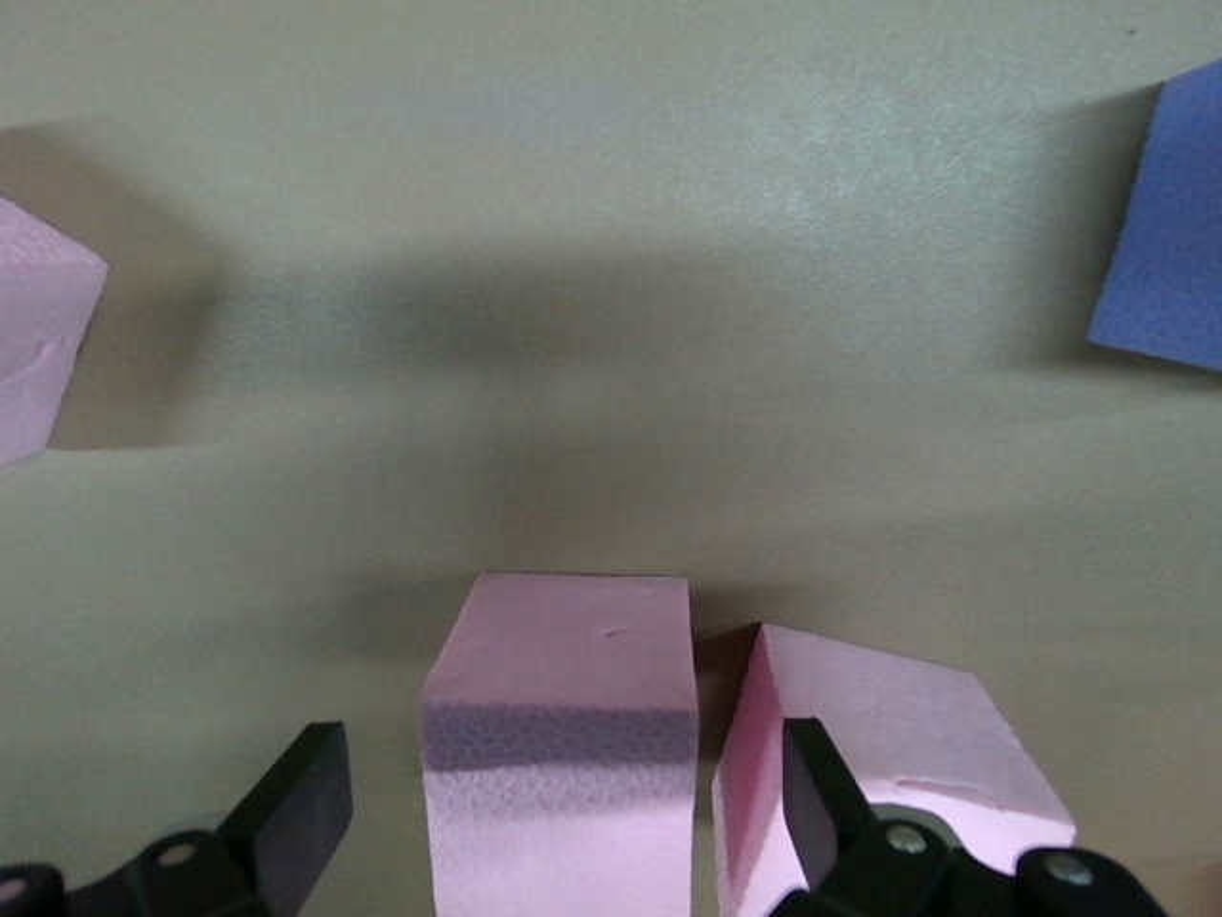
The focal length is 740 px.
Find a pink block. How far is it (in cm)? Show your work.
Location: (558, 702)
Opposite edges: (422, 745), (695, 745)
Size in pixels = 695 - 422 = 273 px
Actual size ≈ 5.8 cm
Depth = focal length × actual size / size in pixels = 740 × 5.8 / 273 = 15.7 cm
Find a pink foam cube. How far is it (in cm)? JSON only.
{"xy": [52, 277], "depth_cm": 18.3}
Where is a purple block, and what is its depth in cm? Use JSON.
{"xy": [1159, 306], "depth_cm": 15.4}
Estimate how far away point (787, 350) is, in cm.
18.9
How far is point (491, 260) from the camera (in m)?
0.190
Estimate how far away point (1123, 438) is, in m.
0.186
